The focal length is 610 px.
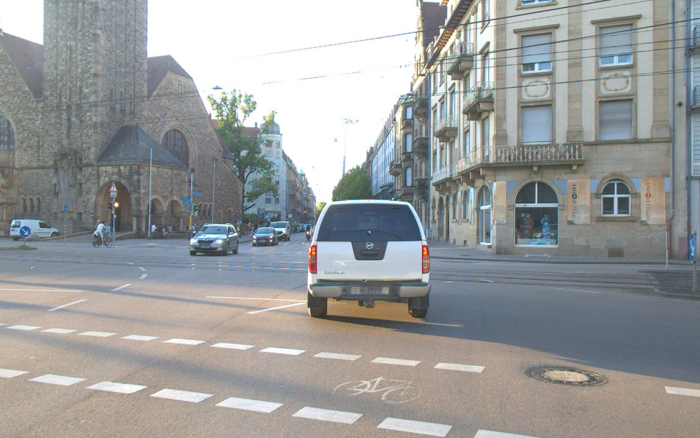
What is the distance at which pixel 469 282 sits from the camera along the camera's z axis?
1606 centimetres

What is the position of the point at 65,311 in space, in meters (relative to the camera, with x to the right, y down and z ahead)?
(-4.95, 1.53, 10.67)

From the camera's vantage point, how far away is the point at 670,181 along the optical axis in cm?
3001

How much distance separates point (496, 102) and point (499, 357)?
2813 cm

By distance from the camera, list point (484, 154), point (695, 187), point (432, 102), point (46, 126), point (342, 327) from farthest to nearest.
point (46, 126) > point (432, 102) > point (484, 154) > point (695, 187) > point (342, 327)

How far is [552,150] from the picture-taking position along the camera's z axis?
105ft

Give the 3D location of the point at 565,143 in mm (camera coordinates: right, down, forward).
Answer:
(11147, -3689, 31532)

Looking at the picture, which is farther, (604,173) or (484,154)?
(484,154)

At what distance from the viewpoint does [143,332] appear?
8606 millimetres

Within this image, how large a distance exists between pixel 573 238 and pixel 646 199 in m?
3.90

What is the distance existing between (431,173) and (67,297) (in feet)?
150

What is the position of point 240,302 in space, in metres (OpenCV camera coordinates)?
(-2.08, 1.51, 11.70)

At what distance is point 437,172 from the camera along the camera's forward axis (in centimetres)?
4695

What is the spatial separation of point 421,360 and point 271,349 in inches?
74.3

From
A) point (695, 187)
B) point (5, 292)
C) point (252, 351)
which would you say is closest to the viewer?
point (252, 351)

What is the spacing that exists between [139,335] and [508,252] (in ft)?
89.3

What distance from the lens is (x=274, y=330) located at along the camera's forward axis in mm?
8675

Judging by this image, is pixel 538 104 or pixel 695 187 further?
pixel 538 104

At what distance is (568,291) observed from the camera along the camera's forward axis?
13789mm

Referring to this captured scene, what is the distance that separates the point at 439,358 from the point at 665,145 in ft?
91.3

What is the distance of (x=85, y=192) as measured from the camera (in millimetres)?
59107

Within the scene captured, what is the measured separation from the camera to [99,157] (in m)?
59.0

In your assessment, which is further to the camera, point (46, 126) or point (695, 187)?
point (46, 126)
